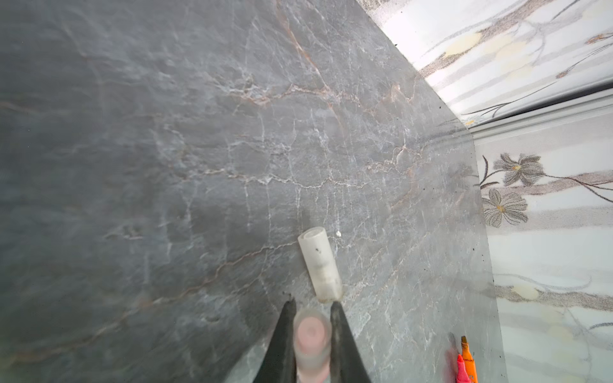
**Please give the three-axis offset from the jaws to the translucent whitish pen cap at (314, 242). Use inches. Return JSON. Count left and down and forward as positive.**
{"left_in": -0.1, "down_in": -0.7, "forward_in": 0.9}

